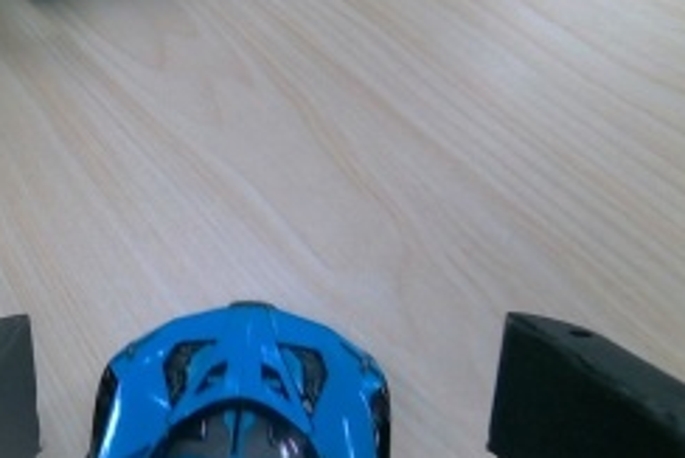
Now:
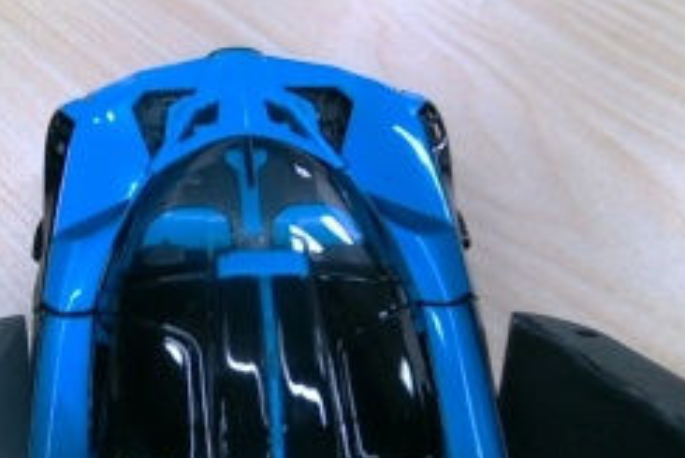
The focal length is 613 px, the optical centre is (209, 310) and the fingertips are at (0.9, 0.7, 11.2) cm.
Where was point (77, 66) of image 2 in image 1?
[163, 259]
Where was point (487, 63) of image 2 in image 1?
[486, 294]
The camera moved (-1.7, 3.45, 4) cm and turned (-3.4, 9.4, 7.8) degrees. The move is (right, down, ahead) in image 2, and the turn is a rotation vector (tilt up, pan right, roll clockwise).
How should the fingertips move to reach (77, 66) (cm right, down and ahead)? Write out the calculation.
Same point in image 1: (163, 259)
Lens distortion: small
Without the rotation = (163, 259) rotated by (3.4, -9.4, -7.8) degrees = (50, 234)
Disparity in y = 234 - 66 = 168 px
Pixels from centre = 234 - 310 = -76 px
Depth = (focal length * move down - pixels from centre * move ahead) / disparity = (613 * 3.45 - (-76) * 4) / 168 = (2114.85 - (-304)) / 168 = 2418.85 / 168 = 14.4 cm
Right of the camera = (x - centre x) * depth / focal length = (77 - 209) * 14.4 / 613 = -3.1 cm
Down from the camera = (y - centre y) * depth / focal length = (66 - 310) * 14.4 / 613 = -5.7 cm
From the fingertips = (right, down, depth) - fingertips = (-3.1, -5.7, 14.4) - (0.9, 0.7, 11.2) = (-4.0, -6.4, 3.2) cm
Between the fingers? no
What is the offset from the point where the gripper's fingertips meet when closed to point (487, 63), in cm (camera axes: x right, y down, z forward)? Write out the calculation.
Same point in image 1: (486, 294)
Lens distortion: small
Without the rotation = (486, 294) rotated by (3.4, -9.4, -7.8) degrees = (367, 231)
Disparity in y = 231 - 63 = 168 px
Pixels from centre = 231 - 310 = -79 px
Depth = (focal length * move down - pixels from centre * move ahead) / disparity = (613 * 3.45 - (-79) * 4) / 168 = (2114.85 - (-316)) / 168 = 2430.85 / 168 = 14.5 cm
Right of the camera = (x - centre x) * depth / focal length = (487 - 209) * 14.5 / 613 = 6.6 cm
Down from the camera = (y - centre y) * depth / focal length = (63 - 310) * 14.5 / 613 = -5.8 cm
From the fingertips = (right, down, depth) - fingertips = (6.6, -5.8, 14.5) - (0.9, 0.7, 11.2) = (5.7, -6.5, 3.3) cm
Between the fingers? no
